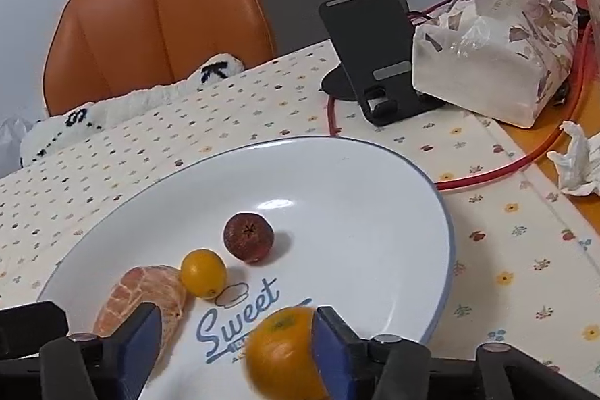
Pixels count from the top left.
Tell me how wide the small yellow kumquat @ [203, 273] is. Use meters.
0.025m
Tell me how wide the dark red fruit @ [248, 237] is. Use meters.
0.028m
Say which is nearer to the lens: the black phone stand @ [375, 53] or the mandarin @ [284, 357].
the mandarin
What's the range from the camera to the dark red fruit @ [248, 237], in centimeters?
25.5cm
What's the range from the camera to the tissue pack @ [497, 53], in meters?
0.261m
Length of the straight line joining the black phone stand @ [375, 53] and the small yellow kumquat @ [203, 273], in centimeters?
21.6cm
